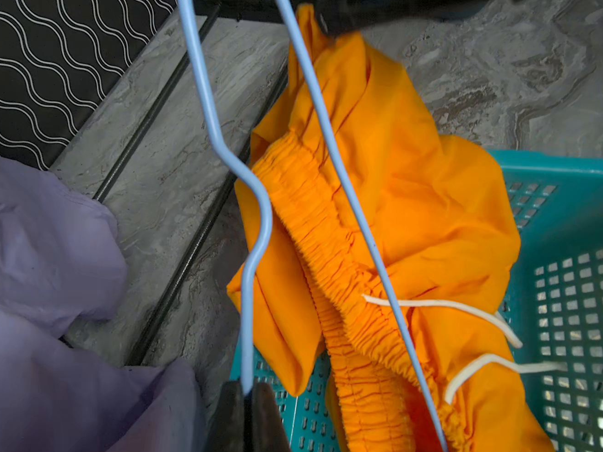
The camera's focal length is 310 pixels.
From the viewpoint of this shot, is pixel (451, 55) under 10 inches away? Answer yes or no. No
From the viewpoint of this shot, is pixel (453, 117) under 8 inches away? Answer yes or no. No
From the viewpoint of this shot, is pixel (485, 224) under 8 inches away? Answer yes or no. No
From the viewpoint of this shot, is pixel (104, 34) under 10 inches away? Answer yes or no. No
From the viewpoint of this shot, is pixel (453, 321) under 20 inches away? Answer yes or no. Yes
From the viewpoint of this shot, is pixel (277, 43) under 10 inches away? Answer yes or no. No
